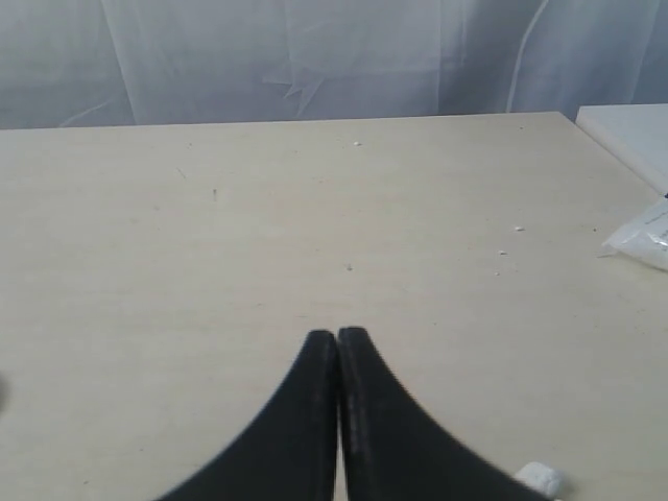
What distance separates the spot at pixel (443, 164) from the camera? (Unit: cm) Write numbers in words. fifty-six centimetres
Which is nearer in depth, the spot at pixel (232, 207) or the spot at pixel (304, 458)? the spot at pixel (304, 458)
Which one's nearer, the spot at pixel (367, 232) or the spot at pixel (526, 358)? the spot at pixel (526, 358)
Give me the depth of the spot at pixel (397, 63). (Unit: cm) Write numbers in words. seventy-seven centimetres
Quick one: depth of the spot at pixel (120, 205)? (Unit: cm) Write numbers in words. forty-nine centimetres
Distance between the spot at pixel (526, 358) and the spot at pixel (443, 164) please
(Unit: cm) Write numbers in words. twenty-eight centimetres
